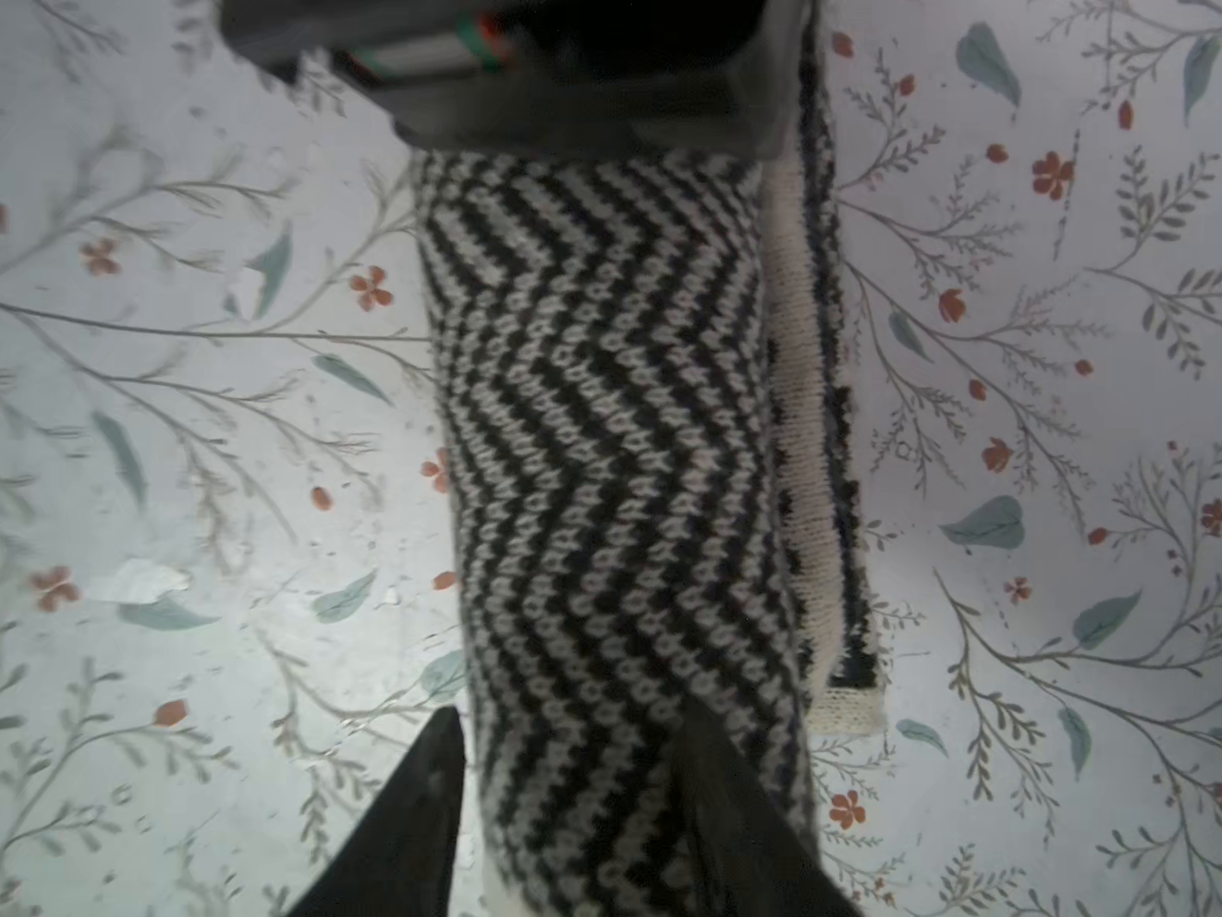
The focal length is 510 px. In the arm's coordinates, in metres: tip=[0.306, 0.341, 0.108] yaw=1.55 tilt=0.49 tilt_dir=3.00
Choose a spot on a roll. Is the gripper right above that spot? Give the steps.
Roll: pixel (608, 396)
Where the gripper would land: (575, 729)
Offset right in the picture ≈ 0.008 m
Offset up in the picture ≈ 0.062 m
Picture right, in the arm's axes = (cos(yaw), sin(yaw)) = (cos(1.55), sin(1.55)) = (0.021, 1.000)
Picture up, in the arm's axes = (-sin(yaw), cos(yaw)) = (-1.000, 0.021)
Move = offset right × picture right + offset up × picture up = 0.008 × (0.021, 1.000) + 0.062 × (-1.000, 0.021) = (-0.062, 0.009) m
Target = tip + move = (0.306, 0.341) + (-0.062, 0.009) = (0.244, 0.350) m
Distance to move = √((-0.062)² + 0.009²) = 0.063 m
Lined up (within 0.02 m)? 0.063 ≥ 0.02, so no
